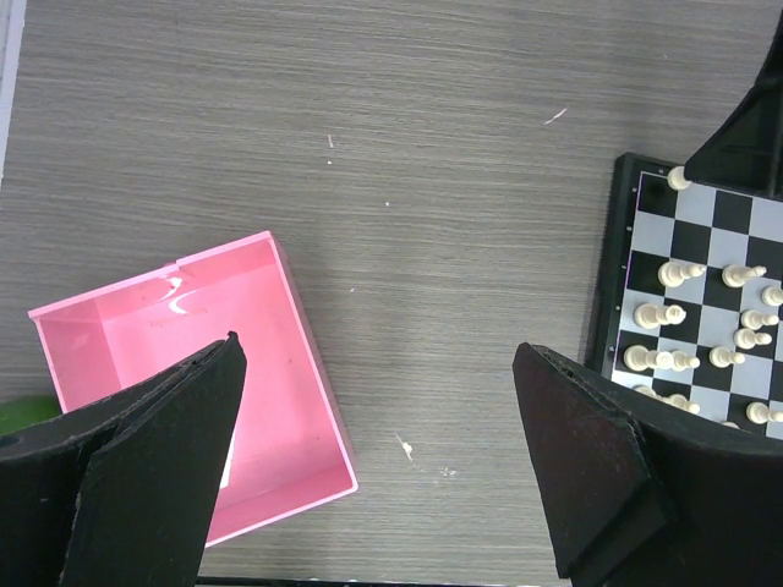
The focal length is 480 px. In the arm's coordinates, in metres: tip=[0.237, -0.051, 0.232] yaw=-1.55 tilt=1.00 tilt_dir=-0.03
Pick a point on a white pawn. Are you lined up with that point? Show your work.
White pawn: pixel (673, 274)
Where the gripper would land if lowered straight down: (364, 356)
Gap right in the picture ≈ 0.235 m
Gap up in the picture ≈ 0.061 m
Picture right, in the arm's axes = (cos(yaw), sin(yaw)) = (cos(-1.55), sin(-1.55)) = (0.021, -1.000)
Picture up, in the arm's axes = (-sin(yaw), cos(yaw)) = (1.000, 0.021)
Move = gap right × picture right + gap up × picture up = 0.235 × (0.021, -1.000) + 0.061 × (1.000, 0.021) = (0.066, -0.234) m
New position = tip + move = (0.237, -0.051) + (0.066, -0.234) = (0.303, -0.285) m
Length of the move = √(0.066² + (-0.234)²) = 0.243 m
Lined up (within 0.02 m)? 0.243 ≥ 0.02, so no
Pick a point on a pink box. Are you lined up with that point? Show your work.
Pink box: pixel (110, 336)
Where the gripper would land if lowered straight down: (364, 356)
Gap right in the picture ≈ -0.188 m
Gap up in the picture ≈ 0.014 m
Picture right, in the arm's axes = (cos(yaw), sin(yaw)) = (cos(-1.55), sin(-1.55)) = (0.021, -1.000)
Picture up, in the arm's axes = (-sin(yaw), cos(yaw)) = (1.000, 0.021)
Move = gap right × picture right + gap up × picture up = -0.188 × (0.021, -1.000) + 0.014 × (1.000, 0.021) = (0.010, 0.188) m
New position = tip + move = (0.237, -0.051) + (0.010, 0.188) = (0.247, 0.137) m
Length of the move = √(0.010² + 0.188²) = 0.188 m
Lined up (within 0.02 m)? 0.188 ≥ 0.02, so no
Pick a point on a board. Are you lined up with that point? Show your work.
Board: pixel (705, 225)
Where the gripper would land if lowered straight down: (364, 356)
Gap right in the picture ≈ 0.268 m
Gap up in the picture ≈ 0.100 m
Picture right, in the arm's axes = (cos(yaw), sin(yaw)) = (cos(-1.55), sin(-1.55)) = (0.021, -1.000)
Picture up, in the arm's axes = (-sin(yaw), cos(yaw)) = (1.000, 0.021)
Move = gap right × picture right + gap up × picture up = 0.268 × (0.021, -1.000) + 0.100 × (1.000, 0.021) = (0.106, -0.266) m
New position = tip + move = (0.237, -0.051) + (0.106, -0.266) = (0.343, -0.317) m
Length of the move = √(0.106² + (-0.266)²) = 0.286 m
Lined up (within 0.02 m)? 0.286 ≥ 0.02, so no
